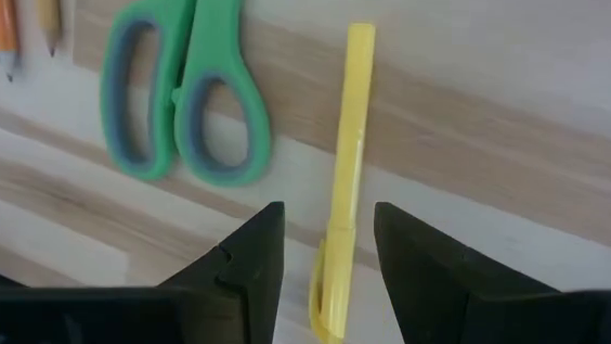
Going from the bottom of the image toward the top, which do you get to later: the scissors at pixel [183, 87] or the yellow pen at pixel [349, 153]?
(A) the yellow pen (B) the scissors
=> B
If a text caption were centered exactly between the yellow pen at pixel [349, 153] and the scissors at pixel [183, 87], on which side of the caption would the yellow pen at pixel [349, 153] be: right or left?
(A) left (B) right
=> B
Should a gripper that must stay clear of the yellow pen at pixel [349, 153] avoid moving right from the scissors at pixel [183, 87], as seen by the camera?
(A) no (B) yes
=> B
